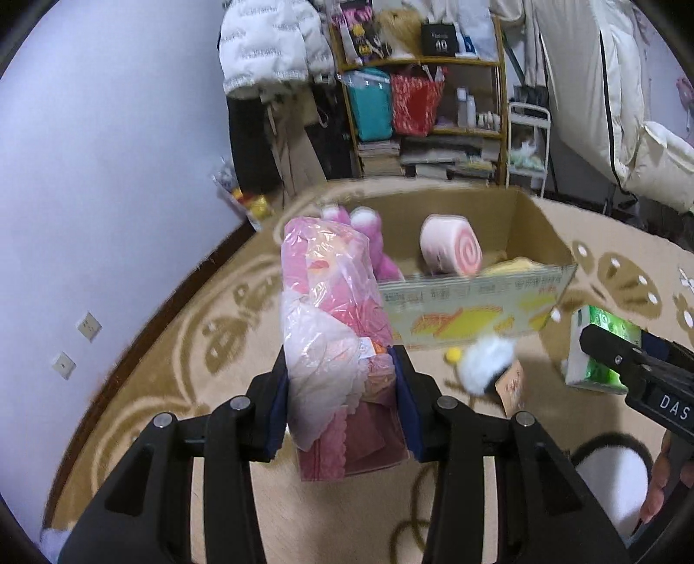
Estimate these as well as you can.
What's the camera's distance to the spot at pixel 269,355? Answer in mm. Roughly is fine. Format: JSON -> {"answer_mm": 305}
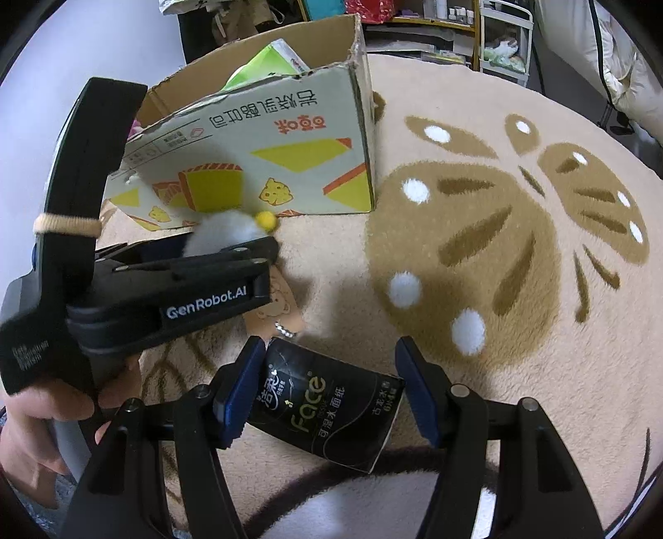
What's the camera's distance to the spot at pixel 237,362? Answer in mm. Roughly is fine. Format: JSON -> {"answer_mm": 92}
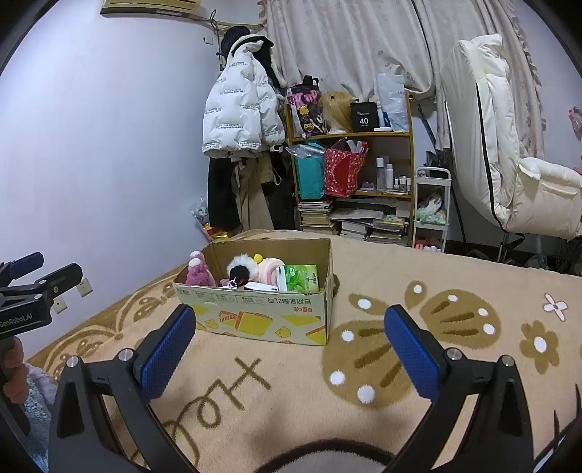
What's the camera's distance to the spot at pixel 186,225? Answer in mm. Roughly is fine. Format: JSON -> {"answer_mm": 1365}
